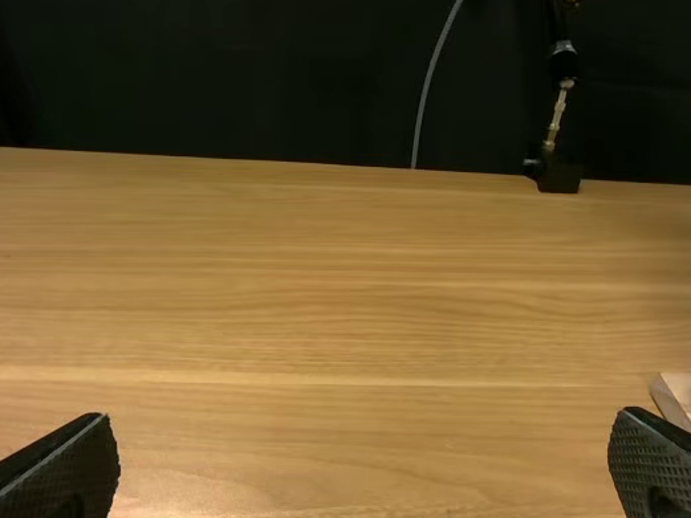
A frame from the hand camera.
Estimate the distance that separates the spot at (x=288, y=15) and the spot at (x=49, y=32). In cm, please.
Approximately 29.5 centimeters.
Estimate the distance that separates the spot at (x=539, y=178) and the spot at (x=236, y=305). In cm, please.
Approximately 39.0 centimeters.
Estimate the distance that separates the spot at (x=434, y=285) and the spot at (x=423, y=353). In cm, please.
Approximately 8.1 centimeters.
the depth at the spot at (x=539, y=178)? In cm, please.
Looks like 58.6 centimeters.
am i right that the spot at (x=234, y=504) is further from camera than the spot at (x=423, y=353)
(yes/no)
No
What distance separates the spot at (x=434, y=285) from the camera? In cm, please.
40.4 centimeters, roughly.
